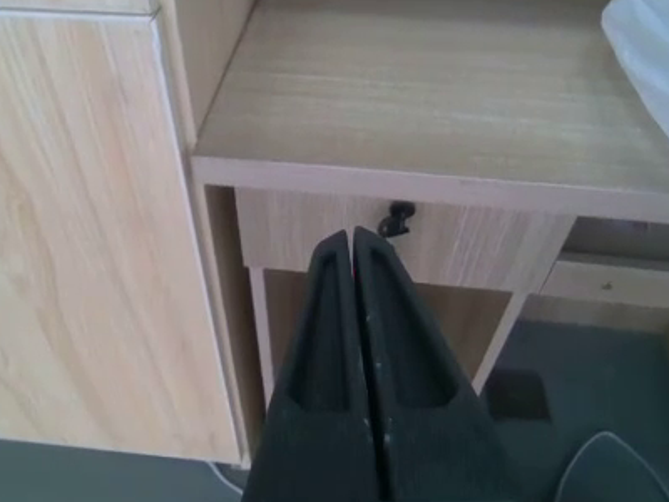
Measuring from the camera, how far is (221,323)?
0.630 metres

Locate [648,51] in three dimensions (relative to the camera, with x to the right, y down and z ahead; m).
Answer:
(0.262, -0.167, 0.486)

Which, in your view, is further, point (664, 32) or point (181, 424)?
point (181, 424)

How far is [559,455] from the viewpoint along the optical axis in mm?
1075

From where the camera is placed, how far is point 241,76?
532mm

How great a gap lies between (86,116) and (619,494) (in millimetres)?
1102

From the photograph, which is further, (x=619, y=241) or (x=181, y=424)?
(x=181, y=424)

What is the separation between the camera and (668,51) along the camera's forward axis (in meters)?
0.461

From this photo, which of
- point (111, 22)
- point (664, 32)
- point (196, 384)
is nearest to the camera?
point (111, 22)

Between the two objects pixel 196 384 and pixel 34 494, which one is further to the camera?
pixel 34 494

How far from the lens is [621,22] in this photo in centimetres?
52.4

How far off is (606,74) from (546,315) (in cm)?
78.7

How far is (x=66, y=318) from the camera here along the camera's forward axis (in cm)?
62.0

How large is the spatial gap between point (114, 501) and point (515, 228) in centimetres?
78.3

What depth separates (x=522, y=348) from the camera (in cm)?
122.5

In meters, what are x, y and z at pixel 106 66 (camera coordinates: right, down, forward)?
(-0.167, -0.134, 0.392)

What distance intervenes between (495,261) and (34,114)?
16.81 inches

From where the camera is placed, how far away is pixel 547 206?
0.464m

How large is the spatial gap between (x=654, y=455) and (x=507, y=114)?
0.902 m

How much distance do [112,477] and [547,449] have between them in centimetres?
81.8

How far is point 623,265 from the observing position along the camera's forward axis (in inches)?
21.26

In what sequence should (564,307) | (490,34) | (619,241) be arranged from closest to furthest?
1. (619,241)
2. (490,34)
3. (564,307)

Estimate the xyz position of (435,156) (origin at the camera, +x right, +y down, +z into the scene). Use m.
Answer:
(0.083, -0.078, 0.468)
